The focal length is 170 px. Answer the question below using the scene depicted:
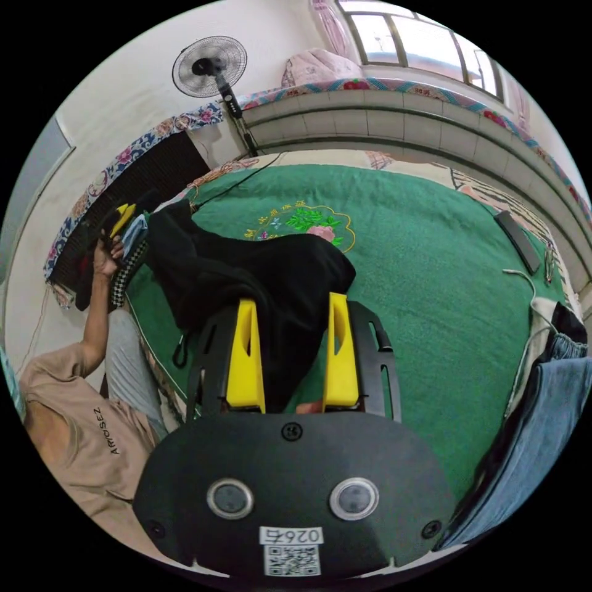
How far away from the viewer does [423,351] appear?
8.41 inches

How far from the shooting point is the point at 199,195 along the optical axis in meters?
0.729

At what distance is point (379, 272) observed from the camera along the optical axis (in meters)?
0.291

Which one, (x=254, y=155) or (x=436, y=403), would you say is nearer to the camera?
(x=436, y=403)

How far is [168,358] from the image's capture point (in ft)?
1.090

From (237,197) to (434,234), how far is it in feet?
2.178

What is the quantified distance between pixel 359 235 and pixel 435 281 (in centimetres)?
18.0

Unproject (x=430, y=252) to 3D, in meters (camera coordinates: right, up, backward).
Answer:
(0.265, 0.095, -0.278)

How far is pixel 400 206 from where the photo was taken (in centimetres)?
34.6

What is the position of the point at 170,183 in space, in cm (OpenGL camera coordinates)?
(-90.7, 83.7, -88.0)

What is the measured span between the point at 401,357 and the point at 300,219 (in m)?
0.378

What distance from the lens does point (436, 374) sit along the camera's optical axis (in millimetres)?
193

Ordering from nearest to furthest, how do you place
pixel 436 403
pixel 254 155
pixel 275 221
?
pixel 436 403
pixel 275 221
pixel 254 155

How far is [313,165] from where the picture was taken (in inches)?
20.42

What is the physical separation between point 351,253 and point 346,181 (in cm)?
27.8

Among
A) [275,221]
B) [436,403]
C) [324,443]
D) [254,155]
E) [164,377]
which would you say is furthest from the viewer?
[254,155]

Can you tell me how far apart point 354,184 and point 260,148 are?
1.345m

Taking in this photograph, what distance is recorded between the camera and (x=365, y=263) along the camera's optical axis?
1.011ft

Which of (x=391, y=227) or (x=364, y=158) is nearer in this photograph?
(x=391, y=227)

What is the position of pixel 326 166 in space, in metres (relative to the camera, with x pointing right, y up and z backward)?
(0.103, 0.466, -0.496)

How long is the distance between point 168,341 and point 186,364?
98 millimetres

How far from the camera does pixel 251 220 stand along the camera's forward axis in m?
0.479

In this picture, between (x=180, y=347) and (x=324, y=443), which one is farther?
(x=180, y=347)
